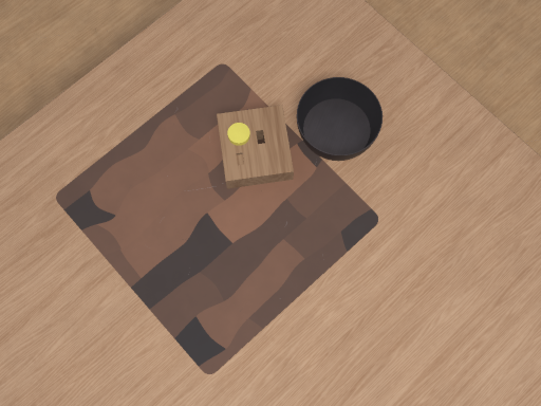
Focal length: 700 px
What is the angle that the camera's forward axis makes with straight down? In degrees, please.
about 18°
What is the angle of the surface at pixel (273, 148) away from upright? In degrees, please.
about 90°
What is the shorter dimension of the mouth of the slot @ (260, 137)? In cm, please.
about 1.2 cm
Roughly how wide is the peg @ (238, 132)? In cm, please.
about 3.5 cm
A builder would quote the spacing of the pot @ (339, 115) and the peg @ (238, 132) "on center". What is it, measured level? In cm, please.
about 16.2 cm
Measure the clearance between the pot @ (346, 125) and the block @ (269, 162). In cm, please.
about 1.8 cm
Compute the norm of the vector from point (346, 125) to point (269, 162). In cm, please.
about 15.2 cm
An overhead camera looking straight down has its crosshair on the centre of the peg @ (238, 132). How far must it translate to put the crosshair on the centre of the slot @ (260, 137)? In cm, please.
about 3.5 cm
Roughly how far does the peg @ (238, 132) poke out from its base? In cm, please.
about 1.0 cm
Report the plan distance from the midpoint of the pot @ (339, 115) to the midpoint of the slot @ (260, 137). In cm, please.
about 12.9 cm
